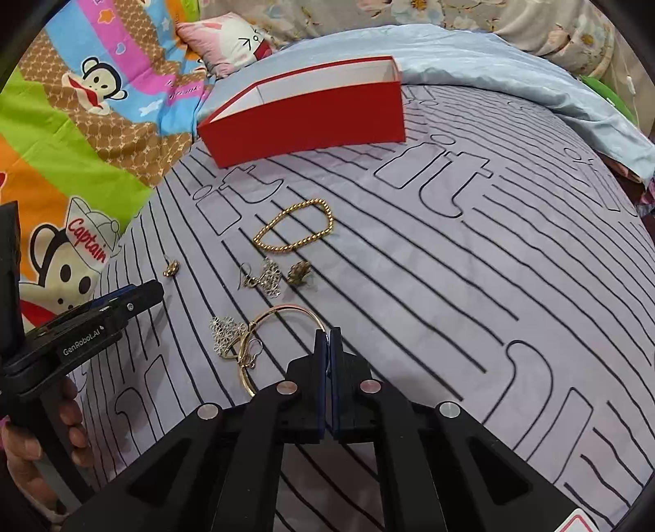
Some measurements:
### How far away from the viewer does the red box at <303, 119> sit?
21.3cm

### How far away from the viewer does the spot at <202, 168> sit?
29.5cm

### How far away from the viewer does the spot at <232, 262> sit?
18.5cm

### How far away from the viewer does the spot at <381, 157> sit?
20.7cm

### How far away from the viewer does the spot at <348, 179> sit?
20.2cm

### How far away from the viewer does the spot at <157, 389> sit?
13.9cm

